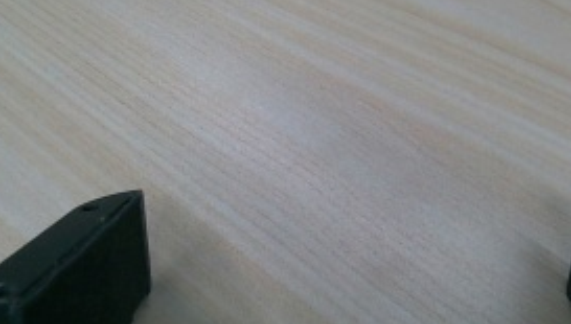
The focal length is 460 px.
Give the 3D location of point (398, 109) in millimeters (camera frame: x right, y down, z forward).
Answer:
(30, -14, 119)

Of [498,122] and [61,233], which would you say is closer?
[61,233]

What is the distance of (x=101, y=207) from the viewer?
3.01 inches

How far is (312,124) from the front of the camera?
0.118 meters

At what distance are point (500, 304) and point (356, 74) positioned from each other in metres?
0.068

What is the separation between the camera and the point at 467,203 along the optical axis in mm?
105

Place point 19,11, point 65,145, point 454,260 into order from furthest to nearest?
point 19,11 > point 65,145 > point 454,260

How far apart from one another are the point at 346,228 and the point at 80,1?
10.8 cm

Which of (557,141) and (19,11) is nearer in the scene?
(557,141)

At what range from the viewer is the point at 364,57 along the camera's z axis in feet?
0.419

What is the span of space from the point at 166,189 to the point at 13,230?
0.036m

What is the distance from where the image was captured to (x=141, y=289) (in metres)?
0.095

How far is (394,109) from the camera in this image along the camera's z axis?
0.390ft

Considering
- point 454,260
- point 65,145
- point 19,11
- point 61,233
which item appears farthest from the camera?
point 19,11

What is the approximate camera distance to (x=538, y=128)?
0.114 metres

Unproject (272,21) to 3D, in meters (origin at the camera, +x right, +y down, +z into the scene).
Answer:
(-0.003, -0.041, 0.136)

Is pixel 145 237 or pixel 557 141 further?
pixel 557 141

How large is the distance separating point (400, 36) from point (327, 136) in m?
0.040

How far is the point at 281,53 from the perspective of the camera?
13.0cm

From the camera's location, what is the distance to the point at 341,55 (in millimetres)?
129

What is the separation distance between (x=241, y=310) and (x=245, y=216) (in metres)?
0.022

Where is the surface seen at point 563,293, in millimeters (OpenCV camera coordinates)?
(61, 29, 94)

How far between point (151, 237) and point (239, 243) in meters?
0.021
